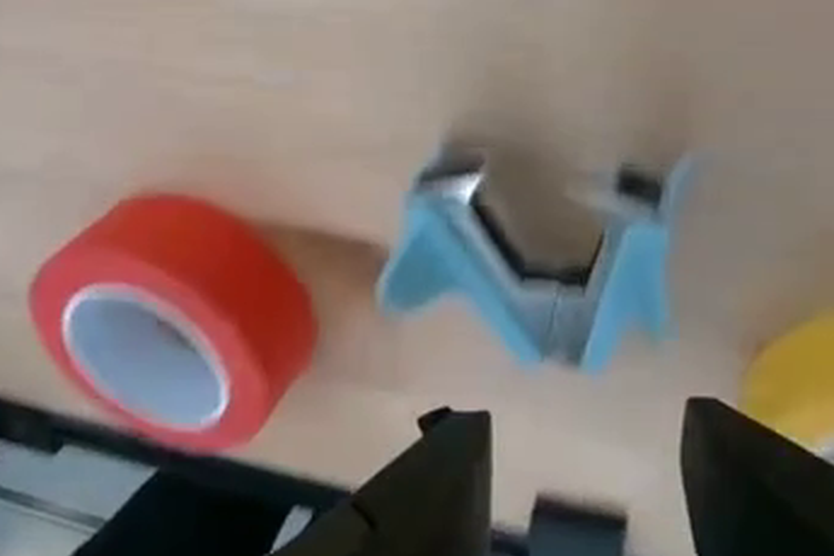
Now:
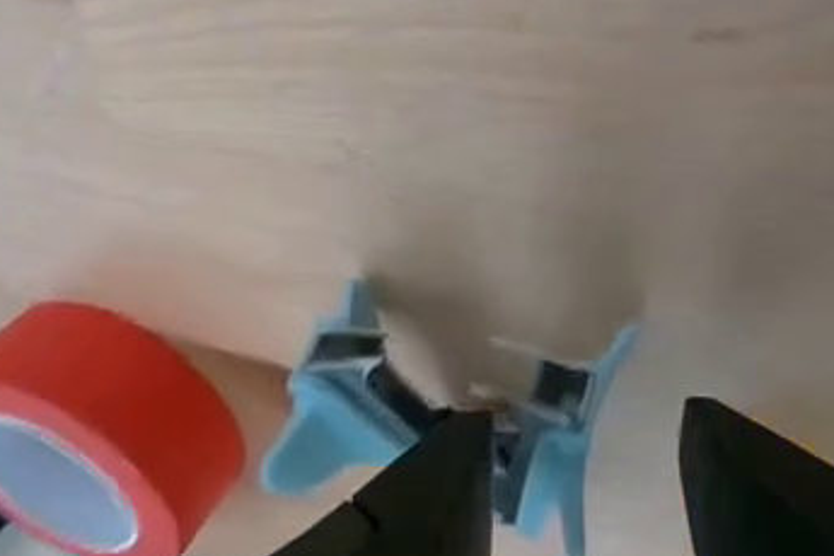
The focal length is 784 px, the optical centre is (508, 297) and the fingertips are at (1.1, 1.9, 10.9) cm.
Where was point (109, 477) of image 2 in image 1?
[207, 339]
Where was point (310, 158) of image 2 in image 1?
[411, 25]
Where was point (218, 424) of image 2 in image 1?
[298, 304]
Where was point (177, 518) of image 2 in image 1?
[267, 381]
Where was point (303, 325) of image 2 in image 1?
[389, 194]
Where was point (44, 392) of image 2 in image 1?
[153, 259]
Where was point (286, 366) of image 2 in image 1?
[369, 236]
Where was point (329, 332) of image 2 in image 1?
[430, 169]
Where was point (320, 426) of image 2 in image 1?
[427, 246]
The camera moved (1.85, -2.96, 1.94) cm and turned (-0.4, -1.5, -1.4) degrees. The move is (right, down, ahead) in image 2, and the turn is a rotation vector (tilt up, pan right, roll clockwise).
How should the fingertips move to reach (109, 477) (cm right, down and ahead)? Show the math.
Match in image 1: (207, 339)
Lens distortion: small
Without the rotation = (207, 339) rotated by (0.4, 1.5, 1.4) degrees = (230, 326)
Disparity in y = 326 - 477 = -151 px
Pixels from centre = 326 - 297 = 29 px
Depth = (focal length · move down - pixels from centre · move ahead) / disparity = (784 · (-2.96) - 29 · 1.94) / (-151) = (-2320.64 - 56.26) / (-151) = -2376.9 / (-151) = 15.7 cm
Right of the camera = (x - centre x) · depth / focal length = (109 - 508) · 15.7 / 784 = -8.0 cm
Down from the camera = (y - centre y) · depth / focal length = (477 - 297) · 15.7 / 784 = 3.6 cm
From the fingertips = (right, down, depth) - fingertips = (-8.0, 3.6, 15.7) - (1.1, 1.9, 10.9) = (-9.1, 1.7, 4.8) cm
Would closing now pinch that exact spot? no
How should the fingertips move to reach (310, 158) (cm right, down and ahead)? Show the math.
Match in image 1: (411, 25)
Lens distortion: small
Without the rotation = (411, 25) rotated by (0.4, 1.5, 1.4) degrees = (438, 18)
Disparity in y = 18 - 158 = -140 px
Pixels from centre = 18 - 297 = -279 px
Depth = (focal length · move down - pixels from centre · move ahead) / disparity = (784 · (-2.96) - (-279) · 1.94) / (-140) = (-2320.64 - (-541.26)) / (-140) = -1779.38 / (-140) = 12.7 cm
Right of the camera = (x - centre x) · depth / focal length = (310 - 508) · 12.7 / 784 = -3.2 cm
Down from the camera = (y - centre y) · depth / focal length = (158 - 297) · 12.7 / 784 = -2.3 cm
From the fingertips = (right, down, depth) - fingertips = (-3.2, -2.3, 12.7) - (1.1, 1.9, 10.9) = (-4.3, -4.2, 1.8) cm
Would closing now pinch that exact spot? no
